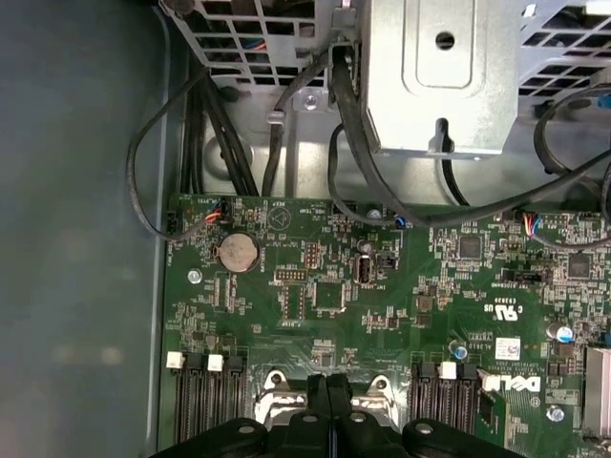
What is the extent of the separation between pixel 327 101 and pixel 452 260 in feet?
0.36

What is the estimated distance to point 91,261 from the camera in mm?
138

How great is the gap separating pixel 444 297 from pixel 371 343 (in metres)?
0.04

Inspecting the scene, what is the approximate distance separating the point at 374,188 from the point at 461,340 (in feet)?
0.35

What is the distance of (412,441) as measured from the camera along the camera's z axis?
0.318ft

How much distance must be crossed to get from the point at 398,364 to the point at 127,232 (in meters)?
0.15

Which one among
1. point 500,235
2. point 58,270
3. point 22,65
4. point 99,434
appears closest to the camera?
point 22,65

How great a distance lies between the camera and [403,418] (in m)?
0.20

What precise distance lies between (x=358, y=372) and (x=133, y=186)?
145mm

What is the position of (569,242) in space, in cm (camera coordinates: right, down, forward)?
(14.1, 0.5, 19.9)

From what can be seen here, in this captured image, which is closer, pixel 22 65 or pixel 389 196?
pixel 22 65

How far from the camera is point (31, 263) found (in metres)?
0.11

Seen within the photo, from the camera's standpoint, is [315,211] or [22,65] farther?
[315,211]

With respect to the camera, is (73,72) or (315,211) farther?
(315,211)

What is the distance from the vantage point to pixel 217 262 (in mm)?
203

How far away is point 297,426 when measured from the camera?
10.0 centimetres

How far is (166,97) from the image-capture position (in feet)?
0.64

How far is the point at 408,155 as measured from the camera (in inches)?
5.01

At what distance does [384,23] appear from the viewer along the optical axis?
121mm

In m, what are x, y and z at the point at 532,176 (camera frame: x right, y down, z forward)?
(0.130, -0.032, 0.214)

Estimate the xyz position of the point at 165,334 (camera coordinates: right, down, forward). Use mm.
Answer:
(-74, 55, 203)

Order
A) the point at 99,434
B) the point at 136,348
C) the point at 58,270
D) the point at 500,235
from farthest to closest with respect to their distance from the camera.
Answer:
the point at 500,235 > the point at 136,348 > the point at 99,434 > the point at 58,270

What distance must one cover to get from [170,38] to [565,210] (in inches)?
8.96
